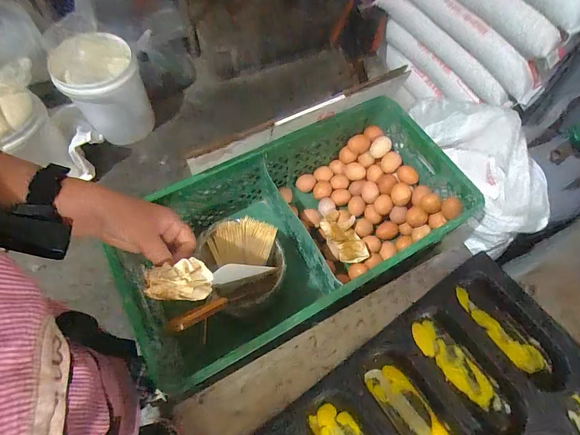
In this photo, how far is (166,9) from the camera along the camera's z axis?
5.416ft

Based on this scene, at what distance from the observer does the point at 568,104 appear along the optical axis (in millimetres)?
863

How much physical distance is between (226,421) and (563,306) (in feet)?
1.958

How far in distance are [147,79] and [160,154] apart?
1.304 feet

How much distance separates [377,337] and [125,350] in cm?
37.4

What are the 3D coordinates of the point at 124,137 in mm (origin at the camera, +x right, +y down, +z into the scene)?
(-723, -352, 1451)

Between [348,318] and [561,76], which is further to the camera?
[561,76]

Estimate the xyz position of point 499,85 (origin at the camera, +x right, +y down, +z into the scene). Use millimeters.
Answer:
(766, -482, 1215)

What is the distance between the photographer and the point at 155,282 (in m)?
0.352

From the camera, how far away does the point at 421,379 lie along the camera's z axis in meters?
0.476

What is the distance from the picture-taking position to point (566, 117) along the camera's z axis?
2.866ft

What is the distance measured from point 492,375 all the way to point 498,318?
3.46 inches

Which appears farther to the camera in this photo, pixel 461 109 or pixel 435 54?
pixel 435 54

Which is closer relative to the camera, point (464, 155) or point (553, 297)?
point (553, 297)

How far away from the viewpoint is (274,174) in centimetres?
76.0

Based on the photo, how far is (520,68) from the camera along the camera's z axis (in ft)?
3.738

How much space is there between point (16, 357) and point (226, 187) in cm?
49.3

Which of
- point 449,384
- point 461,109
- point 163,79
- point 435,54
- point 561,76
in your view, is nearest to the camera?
point 449,384

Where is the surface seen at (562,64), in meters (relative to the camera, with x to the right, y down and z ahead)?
(0.845, -0.476, 1.029)

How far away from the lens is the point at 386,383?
1.546 feet

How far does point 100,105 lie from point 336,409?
1356mm

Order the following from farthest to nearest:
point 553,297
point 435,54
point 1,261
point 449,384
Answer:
1. point 435,54
2. point 553,297
3. point 449,384
4. point 1,261

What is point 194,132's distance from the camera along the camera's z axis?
5.318 feet
